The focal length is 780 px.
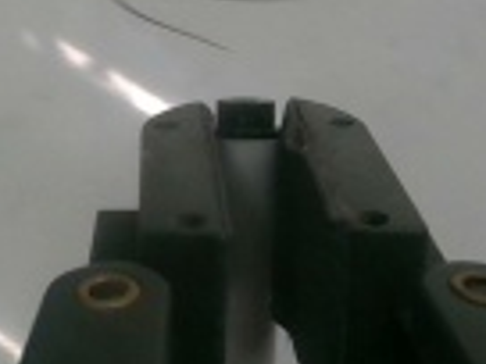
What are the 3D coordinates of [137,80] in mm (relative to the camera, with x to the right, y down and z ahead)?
(-26, -25, 188)

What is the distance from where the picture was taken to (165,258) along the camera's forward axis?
3.04 inches

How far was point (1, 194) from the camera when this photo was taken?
0.19 metres

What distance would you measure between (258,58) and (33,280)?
0.07 metres

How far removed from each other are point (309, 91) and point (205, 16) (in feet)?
0.10

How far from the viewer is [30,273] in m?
0.18

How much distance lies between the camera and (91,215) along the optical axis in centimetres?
18.3

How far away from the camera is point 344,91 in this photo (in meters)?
0.18

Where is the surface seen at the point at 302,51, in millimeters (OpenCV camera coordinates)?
(14, -31, 185)

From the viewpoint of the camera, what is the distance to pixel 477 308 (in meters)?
0.07

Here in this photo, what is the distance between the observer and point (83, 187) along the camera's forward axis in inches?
7.27

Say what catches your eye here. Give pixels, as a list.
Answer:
- slim white marker (237, 305)

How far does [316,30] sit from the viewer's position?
0.18 m

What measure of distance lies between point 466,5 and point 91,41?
0.297 feet

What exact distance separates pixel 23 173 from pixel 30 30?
0.124 feet

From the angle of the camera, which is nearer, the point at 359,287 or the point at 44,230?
the point at 359,287
